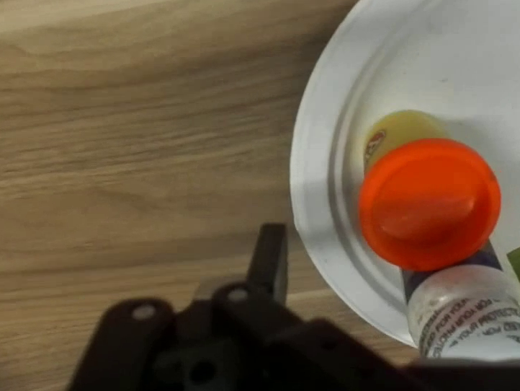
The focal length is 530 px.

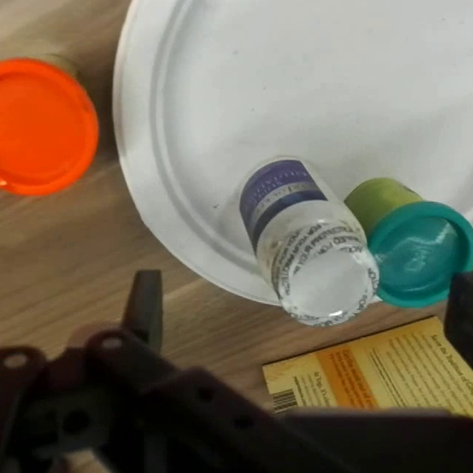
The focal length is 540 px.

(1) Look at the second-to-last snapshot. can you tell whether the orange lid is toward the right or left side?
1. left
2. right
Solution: 2
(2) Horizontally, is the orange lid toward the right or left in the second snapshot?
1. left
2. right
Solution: 1
